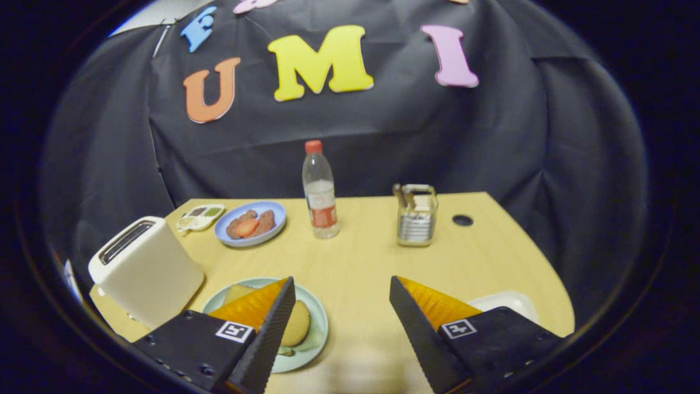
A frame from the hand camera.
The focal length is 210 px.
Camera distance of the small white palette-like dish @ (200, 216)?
0.548m.

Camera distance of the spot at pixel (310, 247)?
0.441m.

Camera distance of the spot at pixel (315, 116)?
0.664m.

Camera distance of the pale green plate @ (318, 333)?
0.216m.

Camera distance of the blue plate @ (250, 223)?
0.482m.

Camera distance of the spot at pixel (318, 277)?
0.349m.

